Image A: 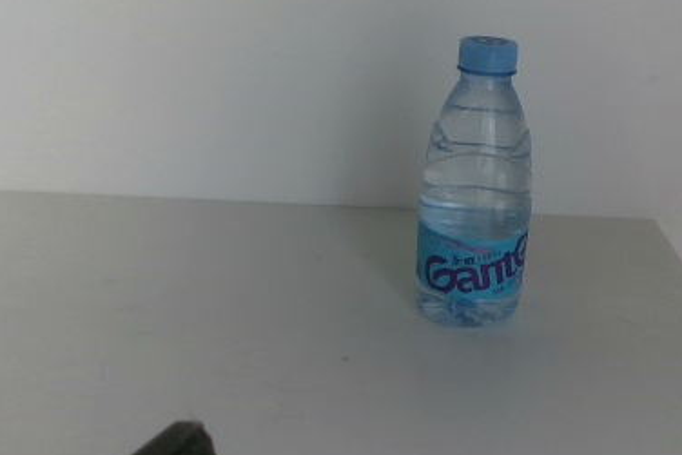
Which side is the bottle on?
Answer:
Right
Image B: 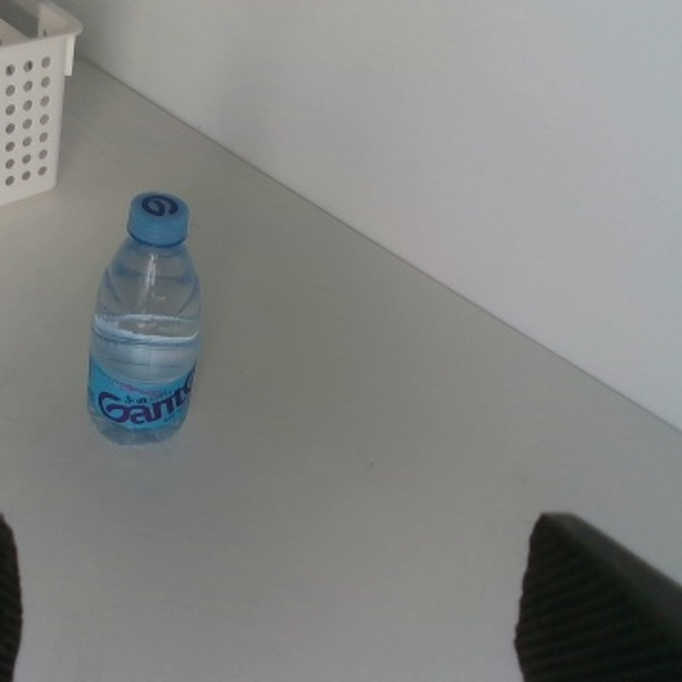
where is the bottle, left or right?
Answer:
Left
